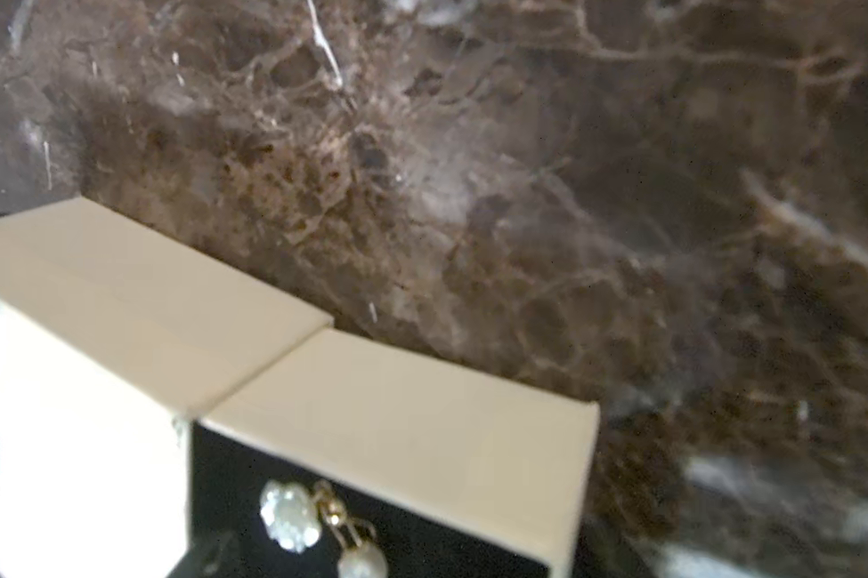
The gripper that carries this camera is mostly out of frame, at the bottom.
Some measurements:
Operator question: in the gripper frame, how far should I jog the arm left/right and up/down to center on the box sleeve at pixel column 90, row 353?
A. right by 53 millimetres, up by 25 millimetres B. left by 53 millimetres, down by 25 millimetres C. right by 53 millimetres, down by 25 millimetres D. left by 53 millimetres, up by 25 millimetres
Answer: D.
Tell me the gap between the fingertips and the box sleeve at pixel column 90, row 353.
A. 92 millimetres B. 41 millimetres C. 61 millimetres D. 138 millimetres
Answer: C.
